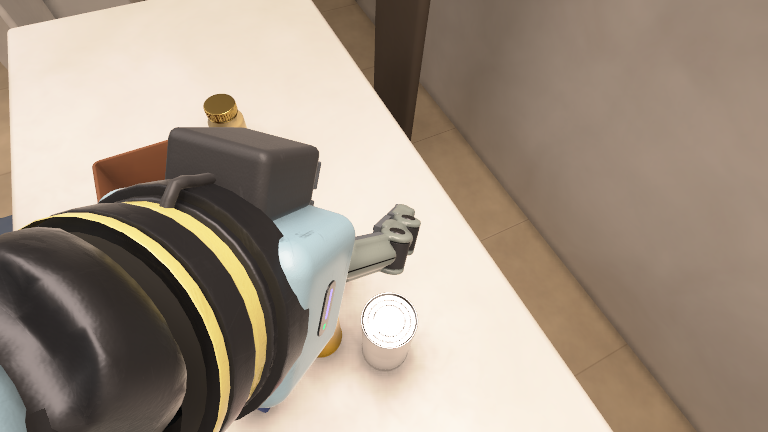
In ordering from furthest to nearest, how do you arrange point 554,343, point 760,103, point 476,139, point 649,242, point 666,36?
point 476,139
point 554,343
point 649,242
point 666,36
point 760,103

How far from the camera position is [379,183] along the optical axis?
0.671 metres

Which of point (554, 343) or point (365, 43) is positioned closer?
point (554, 343)

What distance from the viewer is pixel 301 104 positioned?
30.03 inches

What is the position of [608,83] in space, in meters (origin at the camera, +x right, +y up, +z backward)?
(0.651, 0.384, -1.159)

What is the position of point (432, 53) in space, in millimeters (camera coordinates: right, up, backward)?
(239, 802, -1973)

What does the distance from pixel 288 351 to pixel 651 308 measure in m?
1.541

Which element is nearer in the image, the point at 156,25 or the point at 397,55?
the point at 156,25

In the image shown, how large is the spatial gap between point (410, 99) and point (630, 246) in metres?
0.887

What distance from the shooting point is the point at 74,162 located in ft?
2.196

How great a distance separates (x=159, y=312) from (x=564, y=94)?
57.62 inches

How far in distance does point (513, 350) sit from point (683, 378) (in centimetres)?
116.8

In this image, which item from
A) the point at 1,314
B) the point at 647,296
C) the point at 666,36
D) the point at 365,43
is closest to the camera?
the point at 1,314

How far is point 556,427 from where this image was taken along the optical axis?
0.487 m

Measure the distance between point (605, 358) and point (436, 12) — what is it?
159.0 centimetres

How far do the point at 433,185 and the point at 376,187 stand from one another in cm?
9.6

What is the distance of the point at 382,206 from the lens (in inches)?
25.48

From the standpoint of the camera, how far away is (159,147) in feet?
1.924

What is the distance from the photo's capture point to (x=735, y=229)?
0.989 meters

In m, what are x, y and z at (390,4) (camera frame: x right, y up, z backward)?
(0.021, 0.683, -1.290)

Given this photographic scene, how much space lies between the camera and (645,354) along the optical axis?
1418 mm

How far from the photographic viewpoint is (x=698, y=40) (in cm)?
91.2

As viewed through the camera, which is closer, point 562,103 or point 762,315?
point 762,315
